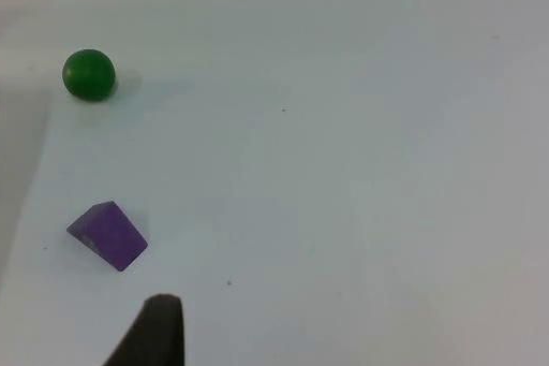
Question: In a right-to-left scan of the image, is the block at (103, 229) met after or before the midpoint? Format: JSON
Answer: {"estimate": "after"}

Question: Sweeping sideways from the photo's centre, which direction gets you to the green ball before you hit the edge, left or right? Format: JSON
Answer: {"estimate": "left"}

Question: If this image loads line by line from the top down, which of the green ball or the block at (103, 229) appears on screen first? Format: JSON
Answer: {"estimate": "the green ball"}

